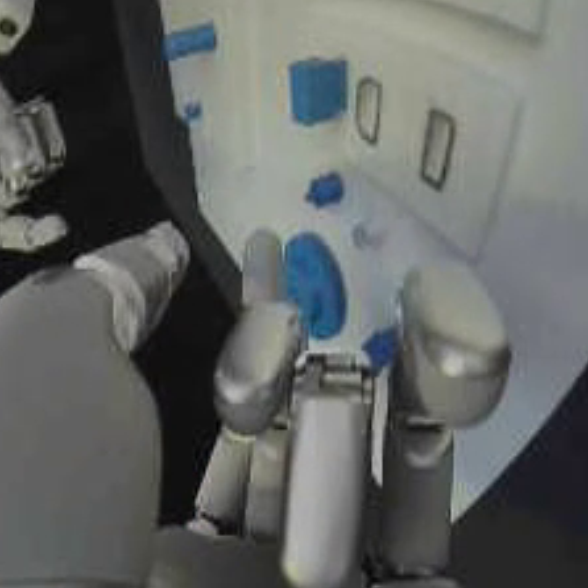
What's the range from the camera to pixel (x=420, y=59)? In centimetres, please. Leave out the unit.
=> 12.7
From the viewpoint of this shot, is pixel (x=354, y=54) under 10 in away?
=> Yes
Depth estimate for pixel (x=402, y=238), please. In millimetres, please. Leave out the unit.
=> 172
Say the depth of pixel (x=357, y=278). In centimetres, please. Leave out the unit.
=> 21.2
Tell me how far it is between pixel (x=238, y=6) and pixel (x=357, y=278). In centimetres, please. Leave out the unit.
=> 15.3
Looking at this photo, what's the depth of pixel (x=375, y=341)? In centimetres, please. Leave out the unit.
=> 18.9
